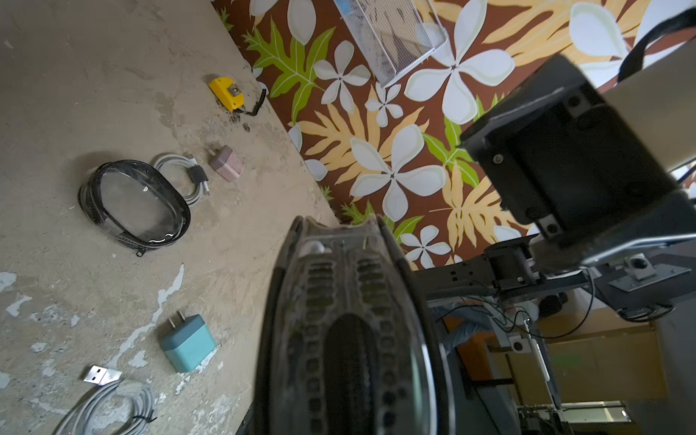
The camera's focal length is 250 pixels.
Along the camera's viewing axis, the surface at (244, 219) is 18 inches out.
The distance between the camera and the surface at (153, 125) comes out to 14 inches.
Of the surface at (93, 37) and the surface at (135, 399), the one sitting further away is the surface at (93, 37).
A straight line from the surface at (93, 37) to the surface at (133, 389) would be 16 inches long.
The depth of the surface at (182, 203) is 13 inches.
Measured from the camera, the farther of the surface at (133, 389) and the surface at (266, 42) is the surface at (266, 42).
